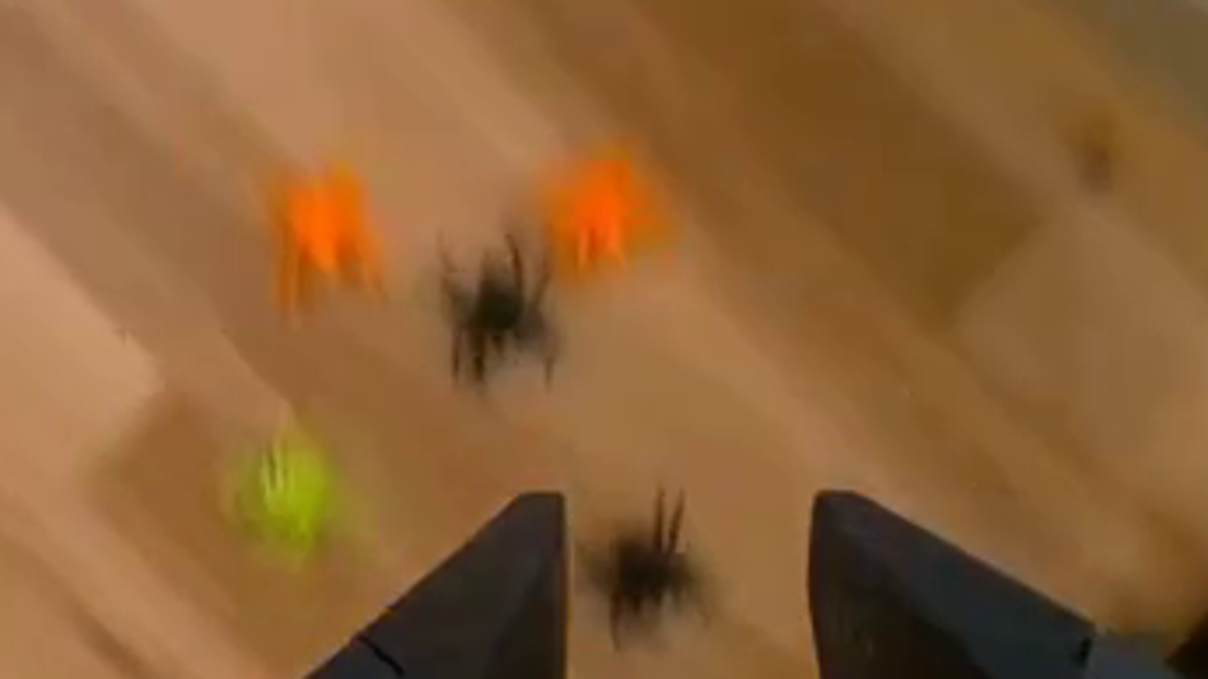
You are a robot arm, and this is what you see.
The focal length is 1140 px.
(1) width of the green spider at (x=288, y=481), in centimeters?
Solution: 2.4 cm
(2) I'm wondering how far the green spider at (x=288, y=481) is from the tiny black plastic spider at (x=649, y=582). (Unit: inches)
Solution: 3.3 in
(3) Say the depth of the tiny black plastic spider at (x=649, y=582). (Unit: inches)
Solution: 10.0 in
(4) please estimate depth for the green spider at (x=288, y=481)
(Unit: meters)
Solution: 0.255 m
